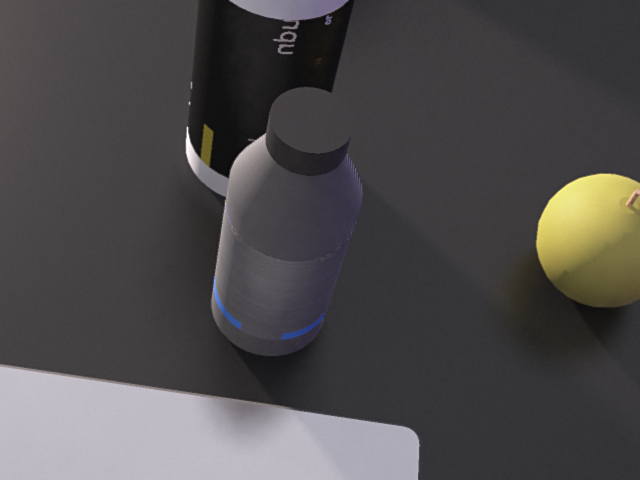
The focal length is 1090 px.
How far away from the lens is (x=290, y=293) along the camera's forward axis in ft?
1.412

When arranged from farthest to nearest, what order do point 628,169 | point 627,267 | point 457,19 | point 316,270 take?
point 457,19 > point 628,169 > point 627,267 > point 316,270

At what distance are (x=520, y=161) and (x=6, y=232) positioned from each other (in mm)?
257

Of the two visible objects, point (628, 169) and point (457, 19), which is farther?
point (457, 19)

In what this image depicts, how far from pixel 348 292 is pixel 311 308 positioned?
0.176ft

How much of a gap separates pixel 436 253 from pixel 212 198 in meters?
0.110

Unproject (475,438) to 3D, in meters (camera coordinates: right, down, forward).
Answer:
(0.067, 0.086, 0.468)

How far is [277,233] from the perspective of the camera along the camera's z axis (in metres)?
0.398

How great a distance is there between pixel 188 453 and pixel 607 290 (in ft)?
0.645

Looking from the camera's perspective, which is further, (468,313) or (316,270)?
(468,313)

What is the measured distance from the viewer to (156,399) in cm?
44.2

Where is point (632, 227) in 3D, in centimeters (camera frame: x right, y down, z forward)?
(13.6, -0.5, 47.4)

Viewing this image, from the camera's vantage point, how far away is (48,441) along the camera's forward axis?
0.425 metres

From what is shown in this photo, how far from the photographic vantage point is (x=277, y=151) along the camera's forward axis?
38.0cm

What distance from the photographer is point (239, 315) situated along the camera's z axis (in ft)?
1.489

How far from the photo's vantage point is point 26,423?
0.428m

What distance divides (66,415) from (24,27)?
224mm

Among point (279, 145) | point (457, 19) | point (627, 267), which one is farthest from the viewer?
point (457, 19)

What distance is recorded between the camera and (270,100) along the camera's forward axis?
17.99 inches

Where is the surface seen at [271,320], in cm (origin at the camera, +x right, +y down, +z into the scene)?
(-2.0, 3.3, 44.8)

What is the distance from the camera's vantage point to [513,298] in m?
0.511

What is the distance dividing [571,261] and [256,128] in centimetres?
15.1
